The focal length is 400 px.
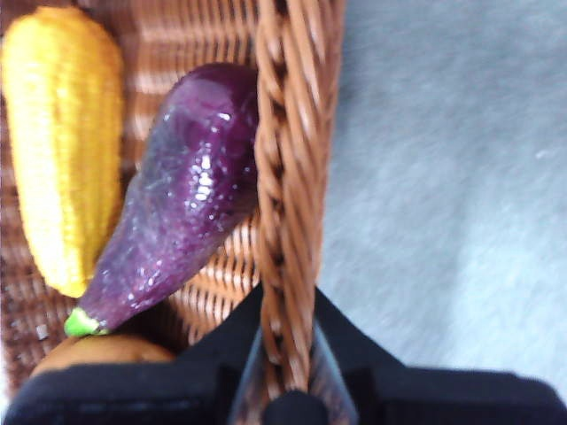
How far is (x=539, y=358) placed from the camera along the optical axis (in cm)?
16.2

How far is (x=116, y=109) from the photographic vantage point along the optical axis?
173 mm

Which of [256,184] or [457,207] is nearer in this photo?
[256,184]

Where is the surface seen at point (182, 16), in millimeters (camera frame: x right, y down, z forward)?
(-43, -78, 160)

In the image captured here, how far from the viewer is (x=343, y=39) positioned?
0.159m

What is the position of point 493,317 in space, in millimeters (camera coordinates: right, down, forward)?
(83, 44, 165)

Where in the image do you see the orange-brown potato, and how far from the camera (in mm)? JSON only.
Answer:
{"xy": [97, 351], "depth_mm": 177}

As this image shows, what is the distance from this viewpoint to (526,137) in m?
0.143

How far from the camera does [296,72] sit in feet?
0.278

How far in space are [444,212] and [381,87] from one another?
2.20 inches

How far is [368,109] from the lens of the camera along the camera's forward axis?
16.2cm

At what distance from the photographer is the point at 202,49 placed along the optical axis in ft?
0.520

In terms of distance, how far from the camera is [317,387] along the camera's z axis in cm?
8.7

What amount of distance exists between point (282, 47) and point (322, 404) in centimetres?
7.3

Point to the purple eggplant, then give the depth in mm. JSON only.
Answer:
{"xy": [187, 204], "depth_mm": 120}

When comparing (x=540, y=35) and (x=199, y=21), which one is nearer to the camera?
(x=540, y=35)

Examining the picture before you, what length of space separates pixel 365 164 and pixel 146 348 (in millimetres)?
128

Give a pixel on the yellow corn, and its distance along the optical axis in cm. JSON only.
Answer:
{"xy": [63, 132], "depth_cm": 16.0}

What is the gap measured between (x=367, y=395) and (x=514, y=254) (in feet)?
0.415
